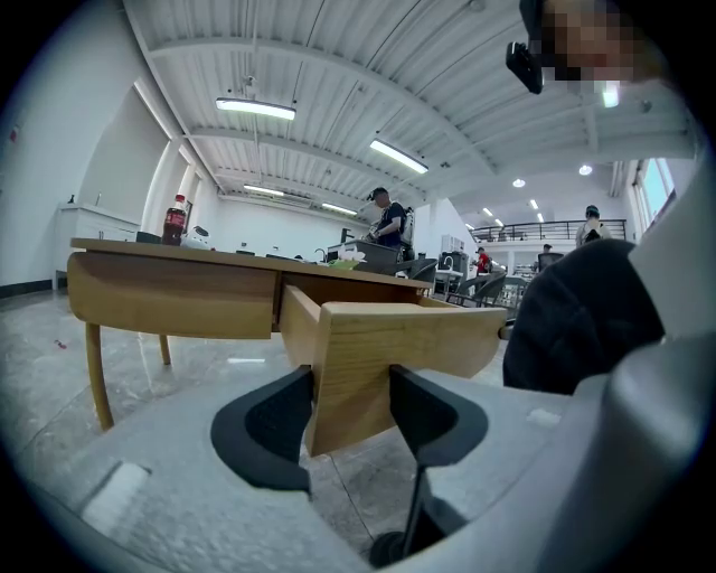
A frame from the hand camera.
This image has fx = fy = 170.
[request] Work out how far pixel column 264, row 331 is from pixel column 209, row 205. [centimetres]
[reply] 599 cm
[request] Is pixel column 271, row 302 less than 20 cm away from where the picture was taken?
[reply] no
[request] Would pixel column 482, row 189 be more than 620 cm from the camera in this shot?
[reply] no
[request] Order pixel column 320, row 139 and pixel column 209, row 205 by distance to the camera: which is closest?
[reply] pixel column 320, row 139
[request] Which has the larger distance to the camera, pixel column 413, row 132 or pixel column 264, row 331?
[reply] pixel column 413, row 132
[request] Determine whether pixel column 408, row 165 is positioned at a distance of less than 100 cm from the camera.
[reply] no
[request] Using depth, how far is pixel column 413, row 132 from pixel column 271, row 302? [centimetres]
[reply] 338 cm
